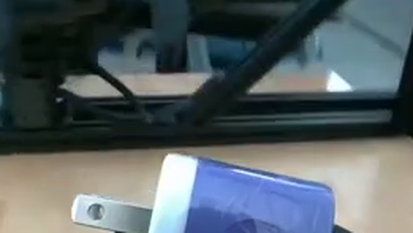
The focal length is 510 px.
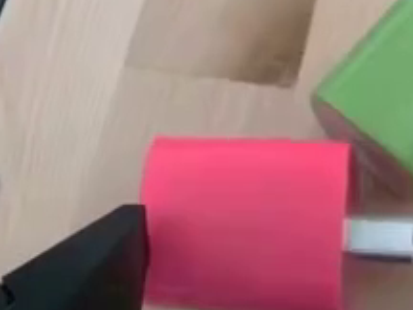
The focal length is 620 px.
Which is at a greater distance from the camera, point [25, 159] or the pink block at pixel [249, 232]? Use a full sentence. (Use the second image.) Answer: Seen from the camera, of point [25, 159] and the pink block at pixel [249, 232] the further one is point [25, 159].
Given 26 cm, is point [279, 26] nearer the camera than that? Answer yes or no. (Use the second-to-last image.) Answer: no
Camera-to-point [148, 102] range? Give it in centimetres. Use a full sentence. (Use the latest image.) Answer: The distance between the lens and point [148, 102] is 15.9 cm.
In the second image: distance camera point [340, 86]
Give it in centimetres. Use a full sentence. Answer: The range from the camera to point [340, 86] is 11.2 cm.
